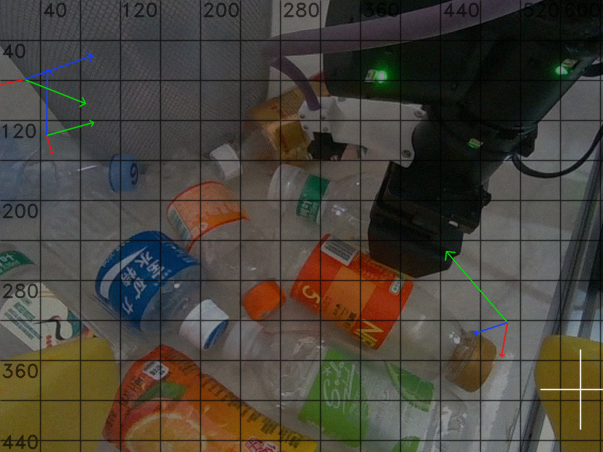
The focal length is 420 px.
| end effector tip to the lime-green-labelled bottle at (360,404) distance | 18 cm |
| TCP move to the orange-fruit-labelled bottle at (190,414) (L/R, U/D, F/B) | Left: 8 cm, then down: 15 cm, then forward: 10 cm |
